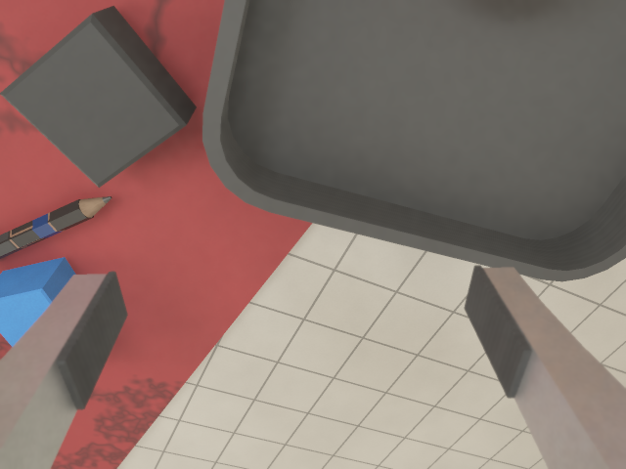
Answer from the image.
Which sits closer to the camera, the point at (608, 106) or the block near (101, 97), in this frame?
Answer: The block near (101, 97)
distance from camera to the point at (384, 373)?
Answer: Roughly 23.0cm
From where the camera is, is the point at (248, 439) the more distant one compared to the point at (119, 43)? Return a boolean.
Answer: True
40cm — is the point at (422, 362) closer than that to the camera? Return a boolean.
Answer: True
